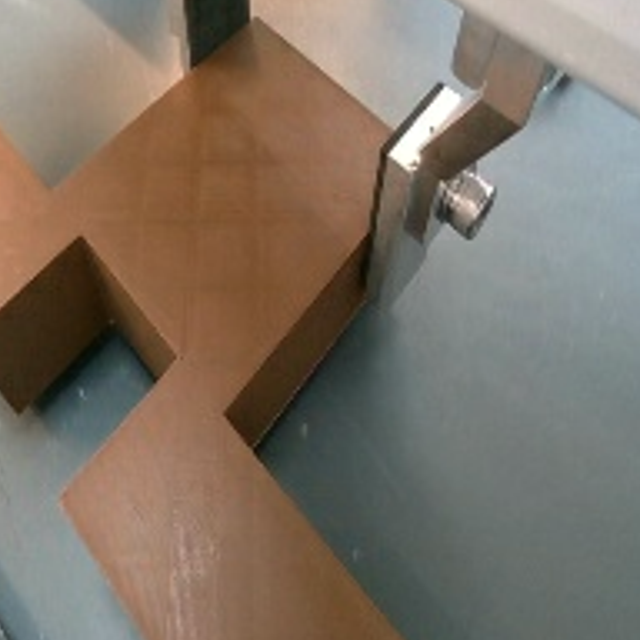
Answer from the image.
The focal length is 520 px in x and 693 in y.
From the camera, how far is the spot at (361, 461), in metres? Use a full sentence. From where the picture was taken, the spot at (361, 461) is about 0.139 m away.
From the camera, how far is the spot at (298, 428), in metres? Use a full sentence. From where the picture was taken, the spot at (298, 428) is about 0.141 m away.
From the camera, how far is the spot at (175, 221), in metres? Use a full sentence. From where the picture was taken, the spot at (175, 221) is about 0.125 m away.
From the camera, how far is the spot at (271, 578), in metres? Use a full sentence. From where the picture was taken, the spot at (271, 578) is about 0.097 m away.
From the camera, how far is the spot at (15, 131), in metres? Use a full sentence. From where the picture was taken, the spot at (15, 131) is about 0.169 m away.
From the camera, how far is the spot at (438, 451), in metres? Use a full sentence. From where the picture was taken, the spot at (438, 451) is about 0.143 m away.
